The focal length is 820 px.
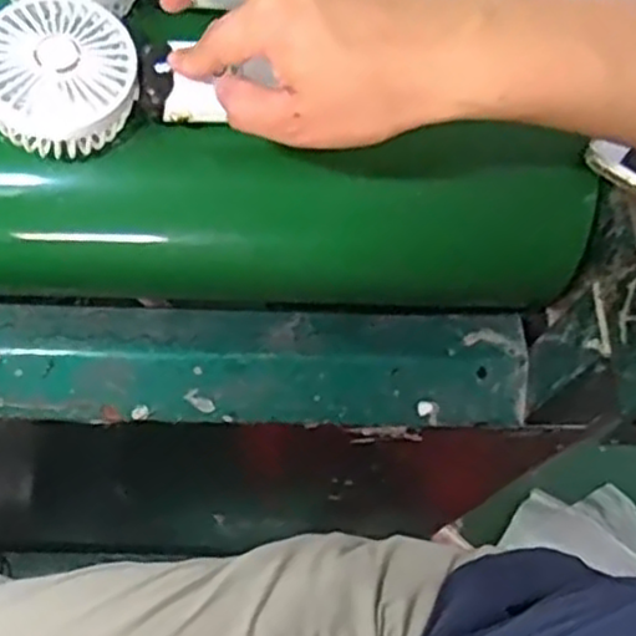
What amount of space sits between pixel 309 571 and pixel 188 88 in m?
0.300

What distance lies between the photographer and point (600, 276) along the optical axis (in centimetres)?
55.3

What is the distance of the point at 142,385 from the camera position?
1.927 ft

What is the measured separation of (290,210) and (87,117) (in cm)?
15.0

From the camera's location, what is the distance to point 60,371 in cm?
57.6

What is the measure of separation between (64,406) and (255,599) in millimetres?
209

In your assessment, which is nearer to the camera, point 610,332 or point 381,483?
point 610,332

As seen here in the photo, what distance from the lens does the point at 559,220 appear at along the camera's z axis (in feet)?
1.868

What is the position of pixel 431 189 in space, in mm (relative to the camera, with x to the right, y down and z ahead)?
(66, -76, 547)

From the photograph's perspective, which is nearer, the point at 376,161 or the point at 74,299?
the point at 376,161

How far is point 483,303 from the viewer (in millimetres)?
610

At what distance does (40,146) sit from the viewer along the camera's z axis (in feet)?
1.530

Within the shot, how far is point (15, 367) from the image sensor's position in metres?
0.568

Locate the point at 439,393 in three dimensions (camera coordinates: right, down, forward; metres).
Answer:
(0.086, 0.059, 0.625)

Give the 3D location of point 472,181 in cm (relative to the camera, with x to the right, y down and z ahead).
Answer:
(9.0, -8.0, 54.4)

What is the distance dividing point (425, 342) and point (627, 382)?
0.524 feet

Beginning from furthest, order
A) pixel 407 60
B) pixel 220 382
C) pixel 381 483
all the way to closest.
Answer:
pixel 381 483
pixel 220 382
pixel 407 60

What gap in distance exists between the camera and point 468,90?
416 millimetres

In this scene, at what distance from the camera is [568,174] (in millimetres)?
554

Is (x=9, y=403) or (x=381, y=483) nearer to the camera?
(x=9, y=403)

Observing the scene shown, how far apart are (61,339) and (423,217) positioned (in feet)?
0.868

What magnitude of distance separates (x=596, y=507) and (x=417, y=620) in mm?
831

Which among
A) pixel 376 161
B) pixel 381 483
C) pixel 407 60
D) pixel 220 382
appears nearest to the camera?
pixel 407 60
